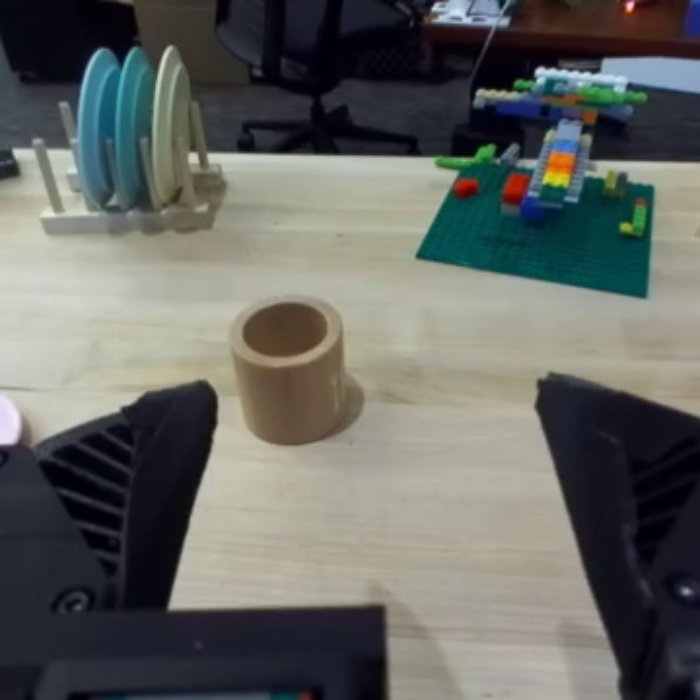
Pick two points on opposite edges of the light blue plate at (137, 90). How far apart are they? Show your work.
Actual size ≈ 11.2 cm
Opposite edges: (127, 207), (139, 48)
Apparent size = √((139 - 127)² + (207 - 48)²) = 159 px
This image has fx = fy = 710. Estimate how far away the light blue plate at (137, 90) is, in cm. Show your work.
Distance = focal length · actual size / apparent size = 710 · 11.2 / 159 = 50.0 cm
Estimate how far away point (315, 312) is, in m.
0.38
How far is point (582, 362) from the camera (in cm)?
42.7
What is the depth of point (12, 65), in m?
3.18
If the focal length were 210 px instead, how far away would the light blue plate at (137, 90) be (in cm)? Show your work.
Distance = focal length · actual size / apparent size = 210 · 11.2 / 159 = 14.8 cm
